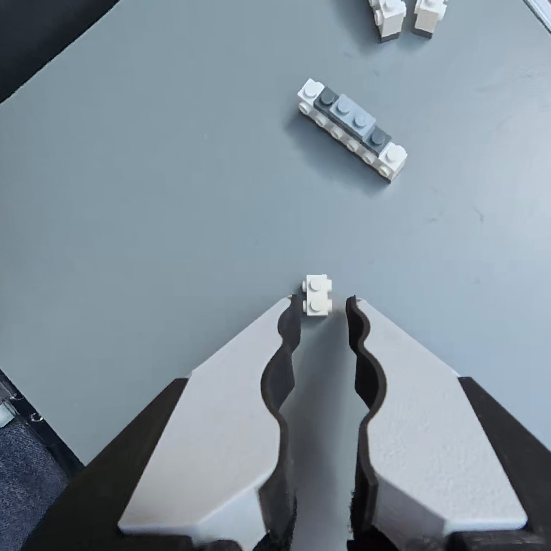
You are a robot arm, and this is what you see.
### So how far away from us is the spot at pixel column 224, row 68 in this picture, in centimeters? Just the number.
18.4

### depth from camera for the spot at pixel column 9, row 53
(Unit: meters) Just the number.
0.187

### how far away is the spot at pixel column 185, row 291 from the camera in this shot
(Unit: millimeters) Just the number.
172

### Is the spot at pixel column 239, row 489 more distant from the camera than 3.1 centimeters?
Yes.

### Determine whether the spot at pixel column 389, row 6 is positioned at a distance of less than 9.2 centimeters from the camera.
No.

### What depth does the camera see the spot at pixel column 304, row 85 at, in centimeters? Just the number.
16.3

